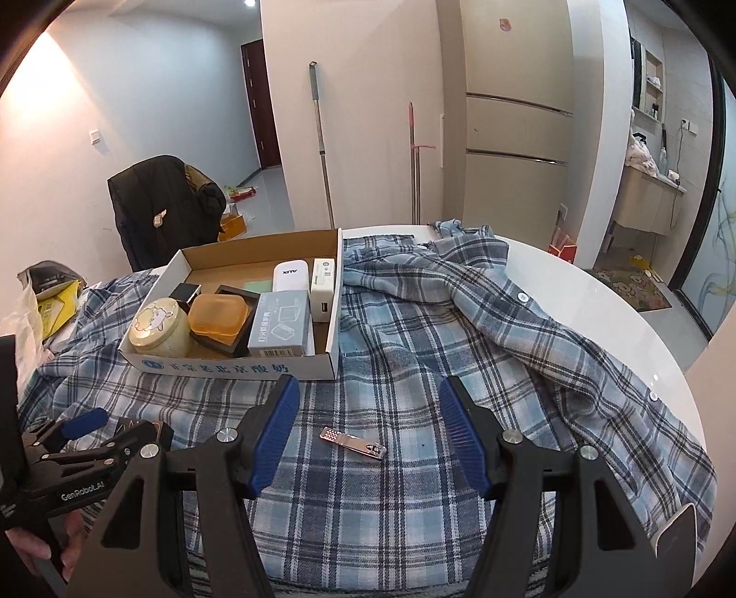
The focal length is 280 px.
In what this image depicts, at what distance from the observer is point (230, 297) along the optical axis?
0.840 ft

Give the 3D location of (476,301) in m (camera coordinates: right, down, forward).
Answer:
(0.103, -0.005, 0.252)

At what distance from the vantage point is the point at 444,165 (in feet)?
4.660

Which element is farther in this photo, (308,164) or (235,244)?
(308,164)

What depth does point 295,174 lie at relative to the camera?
1.517m

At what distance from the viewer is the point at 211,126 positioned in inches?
94.50

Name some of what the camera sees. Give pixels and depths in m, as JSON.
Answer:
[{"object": "silver nail clipper", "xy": [352, 443], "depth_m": 0.188}, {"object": "black jacket", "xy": [161, 207], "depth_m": 1.102}, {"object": "orange soap case", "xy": [219, 315], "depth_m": 0.245}, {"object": "grey-blue carton", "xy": [281, 329], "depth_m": 0.225}, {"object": "blue plaid shirt", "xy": [460, 331], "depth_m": 0.259}, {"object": "cardboard tray", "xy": [230, 366], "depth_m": 0.215}]

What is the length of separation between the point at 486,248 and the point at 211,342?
319 mm

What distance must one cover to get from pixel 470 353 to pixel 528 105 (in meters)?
1.176

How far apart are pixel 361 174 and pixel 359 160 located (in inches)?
3.47

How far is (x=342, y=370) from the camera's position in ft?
0.785

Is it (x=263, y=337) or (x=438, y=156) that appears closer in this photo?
(x=263, y=337)

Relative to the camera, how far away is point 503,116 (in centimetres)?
85.1

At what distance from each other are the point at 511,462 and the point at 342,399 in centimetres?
16.8

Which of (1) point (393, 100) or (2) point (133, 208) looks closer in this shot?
(2) point (133, 208)

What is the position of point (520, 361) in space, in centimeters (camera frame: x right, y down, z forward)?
(13.8, 4.9, 22.5)

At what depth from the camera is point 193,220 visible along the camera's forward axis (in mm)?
1222

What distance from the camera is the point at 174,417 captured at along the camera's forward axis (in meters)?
0.201
